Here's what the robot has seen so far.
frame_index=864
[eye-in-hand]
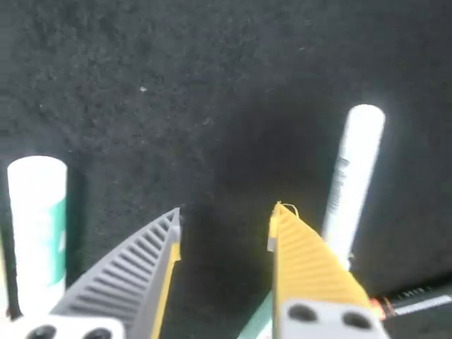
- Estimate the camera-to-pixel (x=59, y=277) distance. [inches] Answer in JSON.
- {"estimate_in": 6.0}
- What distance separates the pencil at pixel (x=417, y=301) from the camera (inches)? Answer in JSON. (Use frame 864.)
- {"estimate_in": 6.6}
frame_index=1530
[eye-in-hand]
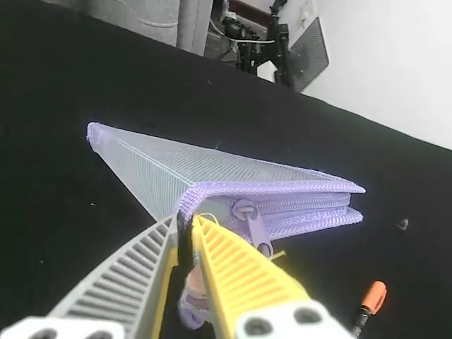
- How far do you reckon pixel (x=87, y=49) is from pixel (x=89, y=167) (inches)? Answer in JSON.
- {"estimate_in": 5.7}
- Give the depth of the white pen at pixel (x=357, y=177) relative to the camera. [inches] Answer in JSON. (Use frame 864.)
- {"estimate_in": 5.4}
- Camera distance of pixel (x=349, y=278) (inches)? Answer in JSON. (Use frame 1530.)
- {"estimate_in": 14.0}
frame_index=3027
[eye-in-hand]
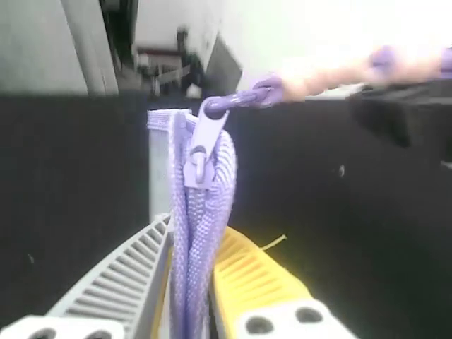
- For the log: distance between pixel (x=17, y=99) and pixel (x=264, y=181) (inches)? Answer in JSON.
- {"estimate_in": 13.5}
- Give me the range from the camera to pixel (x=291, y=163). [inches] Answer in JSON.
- {"estimate_in": 18.2}
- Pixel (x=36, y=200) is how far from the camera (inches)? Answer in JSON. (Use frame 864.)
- {"estimate_in": 5.1}
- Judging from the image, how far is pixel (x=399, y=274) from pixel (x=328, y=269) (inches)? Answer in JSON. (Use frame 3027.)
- {"estimate_in": 3.6}
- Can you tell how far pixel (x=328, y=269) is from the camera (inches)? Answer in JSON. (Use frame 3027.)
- {"estimate_in": 14.4}
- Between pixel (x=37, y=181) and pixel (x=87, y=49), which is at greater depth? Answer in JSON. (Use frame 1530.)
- {"estimate": "pixel (x=87, y=49)"}
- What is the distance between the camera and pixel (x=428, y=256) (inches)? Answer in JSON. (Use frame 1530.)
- {"estimate_in": 16.4}
